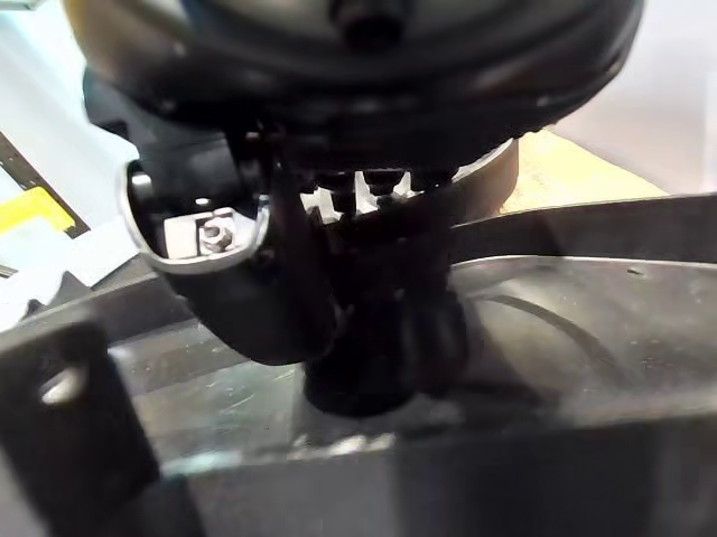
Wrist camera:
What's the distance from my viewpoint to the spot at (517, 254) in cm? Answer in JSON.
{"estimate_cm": 13.9}
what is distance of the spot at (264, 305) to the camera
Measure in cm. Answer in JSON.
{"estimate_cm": 6.5}
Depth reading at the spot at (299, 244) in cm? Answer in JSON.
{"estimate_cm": 6.6}
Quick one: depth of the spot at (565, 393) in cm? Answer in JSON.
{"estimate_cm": 8.8}
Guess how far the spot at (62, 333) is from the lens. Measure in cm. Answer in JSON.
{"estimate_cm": 6.4}
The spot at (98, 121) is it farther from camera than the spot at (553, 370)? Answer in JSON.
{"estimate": false}
